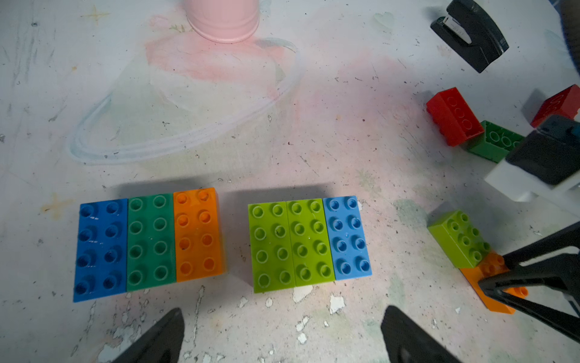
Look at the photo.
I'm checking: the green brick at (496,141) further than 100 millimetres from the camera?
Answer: yes
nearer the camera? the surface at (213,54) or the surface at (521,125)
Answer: the surface at (213,54)
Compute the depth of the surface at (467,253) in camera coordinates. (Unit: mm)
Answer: approx. 198 millimetres
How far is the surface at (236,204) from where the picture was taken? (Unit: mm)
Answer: approx. 203 millimetres
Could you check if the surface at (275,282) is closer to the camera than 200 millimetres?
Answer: yes
